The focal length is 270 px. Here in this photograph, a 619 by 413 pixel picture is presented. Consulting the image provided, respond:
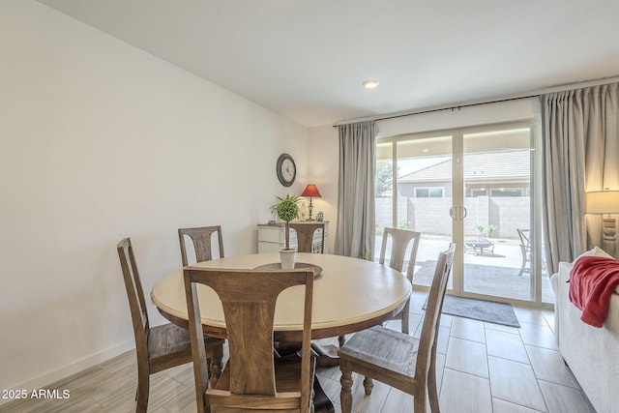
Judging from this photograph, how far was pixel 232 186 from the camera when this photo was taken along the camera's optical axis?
3.12 meters

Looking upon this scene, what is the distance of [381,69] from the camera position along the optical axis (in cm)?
255

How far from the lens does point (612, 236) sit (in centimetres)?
259

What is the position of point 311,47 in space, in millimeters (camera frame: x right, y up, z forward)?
(20, 1280, 2203)

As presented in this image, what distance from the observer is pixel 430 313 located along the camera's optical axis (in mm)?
1170

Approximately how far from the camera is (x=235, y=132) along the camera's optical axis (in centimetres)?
316

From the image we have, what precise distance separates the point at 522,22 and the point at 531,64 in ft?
2.47

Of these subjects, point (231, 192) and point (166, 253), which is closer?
point (166, 253)

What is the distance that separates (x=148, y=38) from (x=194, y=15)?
53 centimetres

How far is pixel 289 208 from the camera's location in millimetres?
2166

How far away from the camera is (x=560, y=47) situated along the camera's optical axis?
2.17 metres

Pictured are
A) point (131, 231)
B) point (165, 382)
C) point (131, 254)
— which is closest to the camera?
point (131, 254)

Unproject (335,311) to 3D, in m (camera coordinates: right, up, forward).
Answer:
(0.11, -0.44, 1.13)

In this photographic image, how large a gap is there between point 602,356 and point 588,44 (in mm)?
2258

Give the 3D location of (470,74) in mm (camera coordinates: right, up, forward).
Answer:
(1556, 1271, 2637)

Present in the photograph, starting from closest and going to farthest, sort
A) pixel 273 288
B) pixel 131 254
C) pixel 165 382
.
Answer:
pixel 273 288 → pixel 131 254 → pixel 165 382

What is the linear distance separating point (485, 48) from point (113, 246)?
3292 millimetres

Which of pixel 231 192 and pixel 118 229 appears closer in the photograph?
pixel 118 229

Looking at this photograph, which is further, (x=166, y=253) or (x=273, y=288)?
(x=166, y=253)

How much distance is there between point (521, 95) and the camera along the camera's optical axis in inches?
119

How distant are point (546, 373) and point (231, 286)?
91.9 inches

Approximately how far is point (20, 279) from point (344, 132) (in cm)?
367

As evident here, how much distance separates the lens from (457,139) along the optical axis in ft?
11.5
